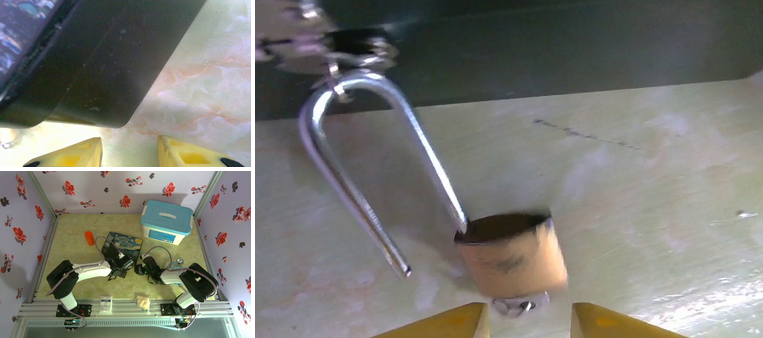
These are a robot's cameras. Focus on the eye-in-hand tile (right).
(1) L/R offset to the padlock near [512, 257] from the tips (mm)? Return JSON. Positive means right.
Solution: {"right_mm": -5}
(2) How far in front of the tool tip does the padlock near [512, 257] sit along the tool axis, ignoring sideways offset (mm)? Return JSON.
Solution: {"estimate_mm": 15}
